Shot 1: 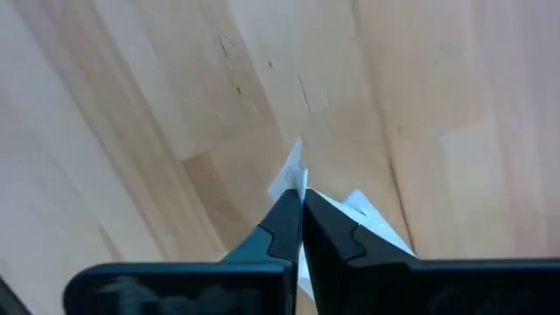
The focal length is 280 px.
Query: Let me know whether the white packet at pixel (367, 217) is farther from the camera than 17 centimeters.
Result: no
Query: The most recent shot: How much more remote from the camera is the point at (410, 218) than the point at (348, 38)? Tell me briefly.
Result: About 2.3 centimeters further away.
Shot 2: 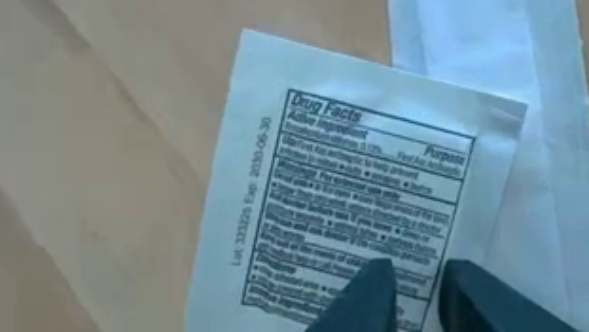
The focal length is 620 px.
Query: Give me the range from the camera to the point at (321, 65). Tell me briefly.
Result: Looks like 11.0 centimeters.
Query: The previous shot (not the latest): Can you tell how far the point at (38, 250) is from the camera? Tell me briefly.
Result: Somewhere near 12.2 centimeters.
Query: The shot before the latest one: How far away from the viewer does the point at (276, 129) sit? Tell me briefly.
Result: Around 11.5 centimeters.
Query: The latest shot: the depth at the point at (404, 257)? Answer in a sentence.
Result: I'd say 10.5 centimeters.
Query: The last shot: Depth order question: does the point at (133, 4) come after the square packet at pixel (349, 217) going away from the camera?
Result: yes
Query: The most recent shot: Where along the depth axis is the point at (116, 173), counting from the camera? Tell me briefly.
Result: Around 13.3 centimeters.
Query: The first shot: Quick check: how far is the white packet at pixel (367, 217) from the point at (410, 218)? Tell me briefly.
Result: Straight line: 2.1 centimeters.
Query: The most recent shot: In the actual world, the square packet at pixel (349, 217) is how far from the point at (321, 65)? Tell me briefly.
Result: About 2.7 centimeters.
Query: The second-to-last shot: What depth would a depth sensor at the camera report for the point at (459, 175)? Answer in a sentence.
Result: It's 12.7 centimeters away.
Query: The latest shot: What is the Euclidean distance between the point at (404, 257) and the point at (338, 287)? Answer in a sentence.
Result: They're about 1.4 centimeters apart.
